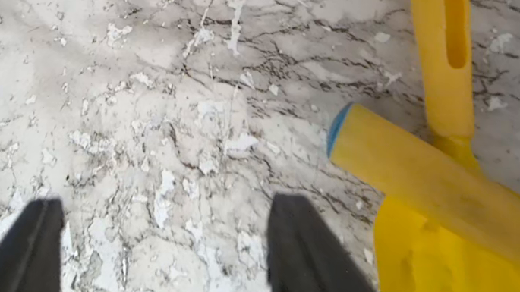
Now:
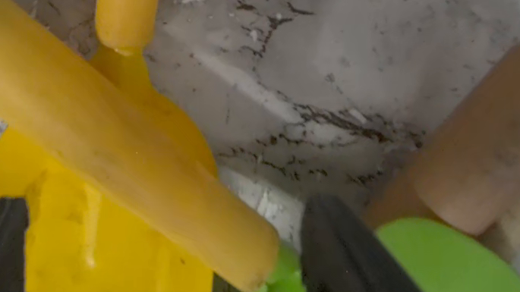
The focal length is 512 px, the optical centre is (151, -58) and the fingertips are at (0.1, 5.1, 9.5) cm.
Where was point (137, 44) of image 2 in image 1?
[466, 134]
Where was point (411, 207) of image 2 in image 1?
out of view
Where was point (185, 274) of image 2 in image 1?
out of view
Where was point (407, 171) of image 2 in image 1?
out of view
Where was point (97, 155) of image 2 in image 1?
[464, 201]
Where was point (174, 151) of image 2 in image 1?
out of view
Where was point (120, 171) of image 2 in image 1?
[485, 212]
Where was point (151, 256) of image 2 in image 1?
out of view
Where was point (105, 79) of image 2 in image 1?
[449, 157]
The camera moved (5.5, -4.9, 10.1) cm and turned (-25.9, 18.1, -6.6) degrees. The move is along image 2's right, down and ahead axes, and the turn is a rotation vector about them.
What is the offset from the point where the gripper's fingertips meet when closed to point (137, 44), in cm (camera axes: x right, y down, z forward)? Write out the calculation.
Match in image 1: (466, 134)
Lens distortion: small
Corrected for the turn = (466, 134) rotated by (25.9, -18.1, 6.6) degrees = (253, -95)
Shift in y = -95 - 44 = -139 px
Pixels from centre = -95 - (-58) = -37 px
Depth = (focal length * move down - pixels from centre * move ahead) / shift = (512 * (-4.9) - (-37) * 10.1) / (-139) = (-2508.8 - (-373.7)) / (-139) = -2135.1 / (-139) = 15.4 cm
Right of the camera ≈ -0.4 cm
Down from the camera ≈ 2.9 cm
From the fingertips = (right, down, depth) - fingertips = (-0.4, 2.9, 15.4) - (0.1, 5.1, 9.5) = (-0.5, -2.2, 5.9) cm
Would the fingertips close on that exact spot? no
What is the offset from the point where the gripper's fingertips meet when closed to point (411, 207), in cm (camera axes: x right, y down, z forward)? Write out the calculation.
Match in image 1: out of view, so can't triangulate
Estimated depth ≈ 14.1 cm
Right of the camera ≈ 7.2 cm
Down from the camera ≈ 6.8 cm
From the fingertips = (right, down, depth) - fingertips = (7.2, 6.8, 14.1) - (0.1, 5.1, 9.5) = (7.1, 1.7, 4.6) cm
Would the fingertips close on that exact spot? no
